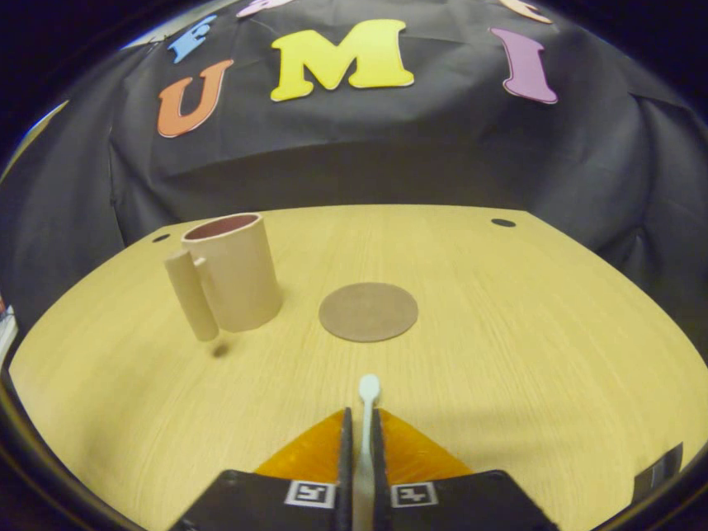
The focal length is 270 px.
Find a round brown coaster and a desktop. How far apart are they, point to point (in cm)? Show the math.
Round brown coaster: pixel (367, 311), depth: about 24.3 cm
Desktop: pixel (497, 339), depth: about 20.4 cm
Gap across the image: about 11.4 cm
Depth gap = 24.3 - 20.4 = 3.9 cm
Total distance = sqrt(gap across the image^2 + depth gap^2) = sqrt(11.4^2 + 3.9^2) = 12.0 cm
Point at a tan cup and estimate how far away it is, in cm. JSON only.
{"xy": [234, 273], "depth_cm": 18.8}
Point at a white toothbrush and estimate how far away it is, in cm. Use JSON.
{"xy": [368, 397], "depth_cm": 15.6}
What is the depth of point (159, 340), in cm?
21.1
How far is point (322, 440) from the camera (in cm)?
10.5
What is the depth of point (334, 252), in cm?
37.1
